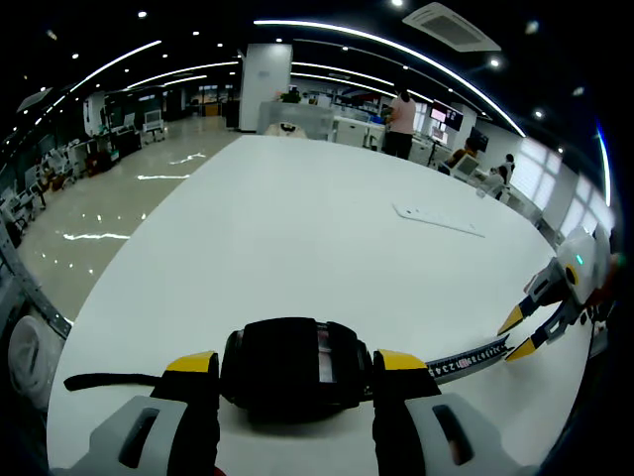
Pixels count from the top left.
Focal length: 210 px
What's the camera-distance offset of point (195,94) beyond the tape measure seen at (295,362)?
approx. 4.39 m
How far does the camera sit from point (228,93)?
approx. 4.59 m
Say the depth of point (219,128).
approx. 4.72 m
Looking at this photo, what's the depth of point (354,145)?
approx. 2.78 m
Let me know the depth of point (450,274).
approx. 0.27 m
between point (145,308) and point (454,112) which is further from camera
point (454,112)
